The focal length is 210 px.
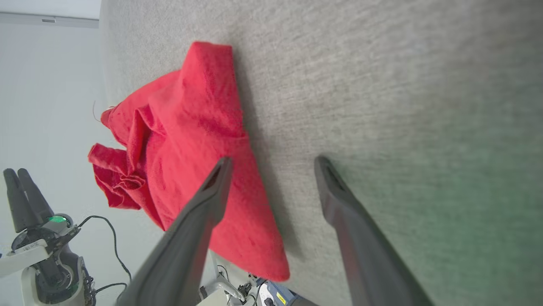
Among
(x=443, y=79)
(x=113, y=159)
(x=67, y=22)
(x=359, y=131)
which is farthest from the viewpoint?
(x=67, y=22)

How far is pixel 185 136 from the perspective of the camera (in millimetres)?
123

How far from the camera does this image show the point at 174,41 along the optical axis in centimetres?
15.9

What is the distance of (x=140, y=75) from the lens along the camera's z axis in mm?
238

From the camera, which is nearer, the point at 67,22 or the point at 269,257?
the point at 269,257

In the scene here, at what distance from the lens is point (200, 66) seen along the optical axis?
0.11 metres

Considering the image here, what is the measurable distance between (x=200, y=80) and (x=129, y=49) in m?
0.22

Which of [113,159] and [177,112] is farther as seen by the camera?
[113,159]

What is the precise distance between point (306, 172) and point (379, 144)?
39 mm

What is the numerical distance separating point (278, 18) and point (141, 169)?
0.18m

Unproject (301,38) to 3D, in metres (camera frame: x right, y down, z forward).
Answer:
(0.013, -0.046, 0.086)

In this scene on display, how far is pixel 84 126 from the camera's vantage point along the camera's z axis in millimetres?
732

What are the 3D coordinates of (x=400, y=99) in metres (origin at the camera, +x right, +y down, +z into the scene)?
(0.043, -0.017, 0.069)

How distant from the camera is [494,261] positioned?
0.213 feet

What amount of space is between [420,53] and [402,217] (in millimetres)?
60

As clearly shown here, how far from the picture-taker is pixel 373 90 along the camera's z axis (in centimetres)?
7.4

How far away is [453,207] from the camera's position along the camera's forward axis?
2.69 inches

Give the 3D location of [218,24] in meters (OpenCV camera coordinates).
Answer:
(-0.030, -0.072, 0.118)

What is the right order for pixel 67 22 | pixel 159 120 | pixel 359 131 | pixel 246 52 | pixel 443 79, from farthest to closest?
1. pixel 67 22
2. pixel 159 120
3. pixel 246 52
4. pixel 359 131
5. pixel 443 79

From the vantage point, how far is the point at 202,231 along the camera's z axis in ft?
0.23

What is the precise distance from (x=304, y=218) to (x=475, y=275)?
0.07m

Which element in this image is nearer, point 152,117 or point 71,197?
point 152,117

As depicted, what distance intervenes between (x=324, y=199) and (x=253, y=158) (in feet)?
0.17
